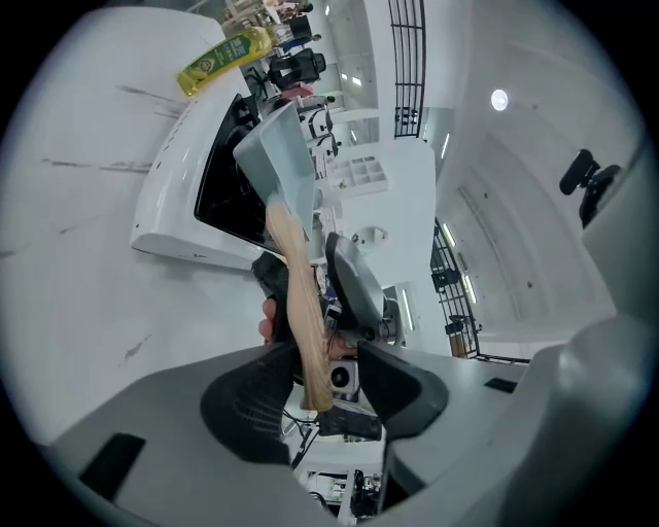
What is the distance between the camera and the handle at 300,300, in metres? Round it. 0.09 metres
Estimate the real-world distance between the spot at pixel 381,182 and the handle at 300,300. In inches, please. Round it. 127 inches
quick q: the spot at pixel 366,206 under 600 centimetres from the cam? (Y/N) Y
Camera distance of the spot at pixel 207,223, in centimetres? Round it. 12 centimetres
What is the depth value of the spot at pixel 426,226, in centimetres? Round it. 249 centimetres
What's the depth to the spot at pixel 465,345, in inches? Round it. 111 inches
